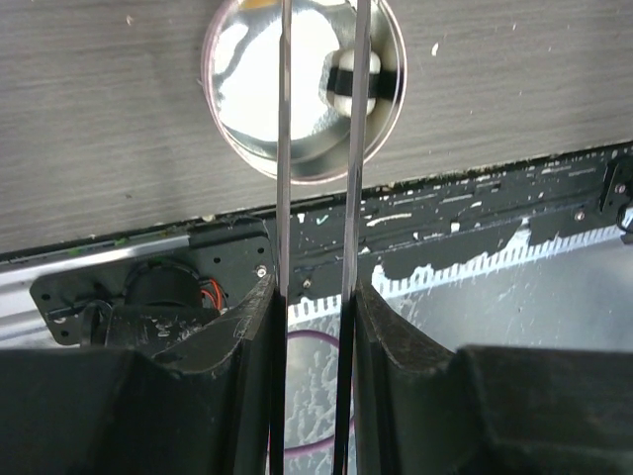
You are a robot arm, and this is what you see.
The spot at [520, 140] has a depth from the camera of 0.400 m.
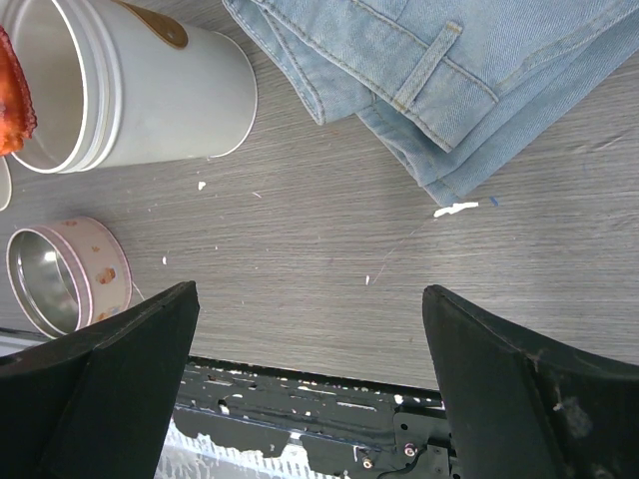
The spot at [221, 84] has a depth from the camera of 0.290 m.
